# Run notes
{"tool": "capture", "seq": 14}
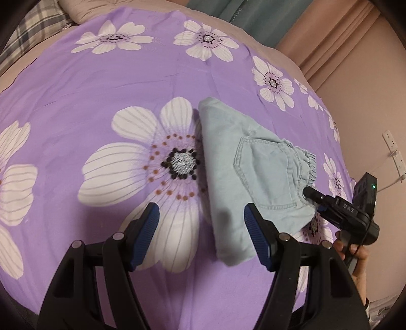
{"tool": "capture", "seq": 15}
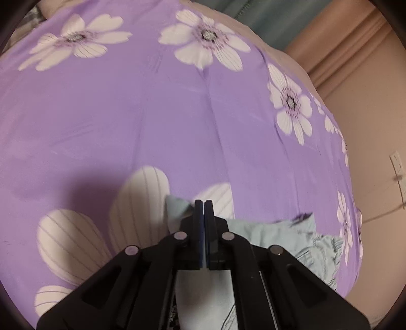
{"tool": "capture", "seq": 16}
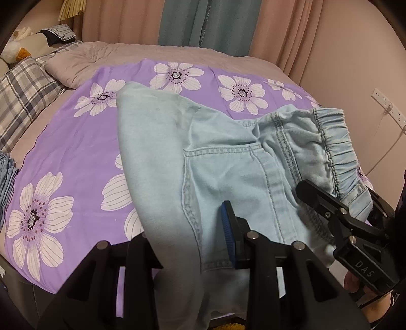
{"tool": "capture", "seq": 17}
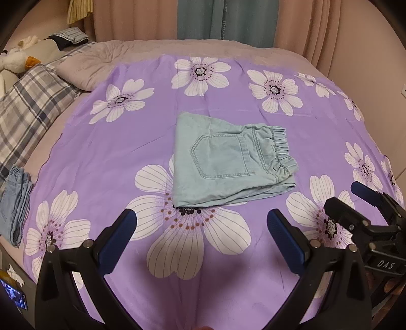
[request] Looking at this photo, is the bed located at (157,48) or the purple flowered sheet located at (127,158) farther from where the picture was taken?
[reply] bed
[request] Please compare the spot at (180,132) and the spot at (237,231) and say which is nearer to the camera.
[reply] spot at (237,231)
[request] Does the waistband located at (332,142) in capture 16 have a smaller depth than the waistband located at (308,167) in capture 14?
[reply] Yep.
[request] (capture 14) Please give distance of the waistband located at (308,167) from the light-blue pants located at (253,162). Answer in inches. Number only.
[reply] 5.3
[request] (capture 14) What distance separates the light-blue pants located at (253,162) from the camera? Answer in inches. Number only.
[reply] 7.4
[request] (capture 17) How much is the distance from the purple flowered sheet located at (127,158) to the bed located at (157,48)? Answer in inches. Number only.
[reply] 35.0
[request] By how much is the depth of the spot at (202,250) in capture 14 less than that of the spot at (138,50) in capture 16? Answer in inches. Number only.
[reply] 26.2
